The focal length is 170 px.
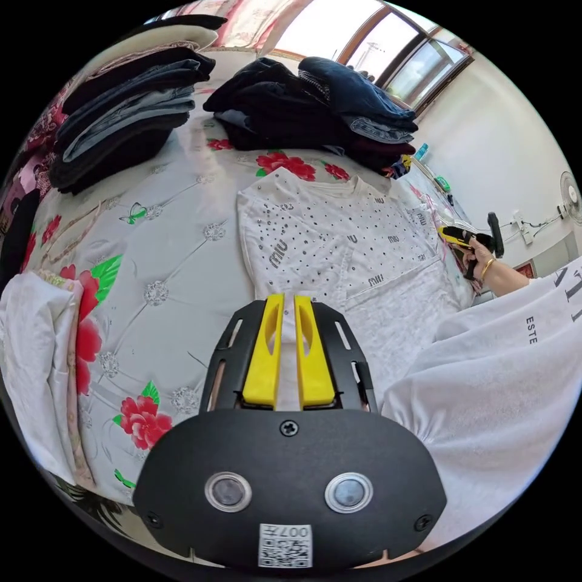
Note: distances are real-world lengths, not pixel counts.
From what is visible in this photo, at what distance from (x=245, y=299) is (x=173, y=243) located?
148mm

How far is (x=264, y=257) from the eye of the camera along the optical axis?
24.5 cm

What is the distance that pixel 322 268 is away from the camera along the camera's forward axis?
268mm

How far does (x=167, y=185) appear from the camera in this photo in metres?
0.24

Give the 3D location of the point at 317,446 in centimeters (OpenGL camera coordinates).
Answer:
(0.8, -4.7, -4.1)

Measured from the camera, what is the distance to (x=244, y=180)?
30.5 centimetres

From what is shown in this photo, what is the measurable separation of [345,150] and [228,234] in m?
0.57

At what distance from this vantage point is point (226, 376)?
0.219 ft

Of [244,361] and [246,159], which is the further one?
[246,159]

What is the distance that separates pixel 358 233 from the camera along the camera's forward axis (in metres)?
0.35

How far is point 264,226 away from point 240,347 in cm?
23.8

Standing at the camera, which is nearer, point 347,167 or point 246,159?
point 246,159

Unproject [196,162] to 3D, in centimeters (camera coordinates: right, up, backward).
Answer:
(-22.2, 30.8, -28.4)

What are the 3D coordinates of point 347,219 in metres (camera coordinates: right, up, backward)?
(0.124, 0.176, -0.355)

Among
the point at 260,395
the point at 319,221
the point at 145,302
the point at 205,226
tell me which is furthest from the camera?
the point at 319,221

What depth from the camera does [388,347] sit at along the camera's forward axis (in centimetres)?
28.2

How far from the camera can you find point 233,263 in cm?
24.4

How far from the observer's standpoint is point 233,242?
254 mm

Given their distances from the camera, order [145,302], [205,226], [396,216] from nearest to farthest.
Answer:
[145,302], [205,226], [396,216]

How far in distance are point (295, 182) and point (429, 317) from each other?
1.480ft

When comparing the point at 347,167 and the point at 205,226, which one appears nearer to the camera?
the point at 205,226

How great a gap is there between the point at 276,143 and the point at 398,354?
591 millimetres

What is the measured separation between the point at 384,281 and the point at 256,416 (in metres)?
0.35
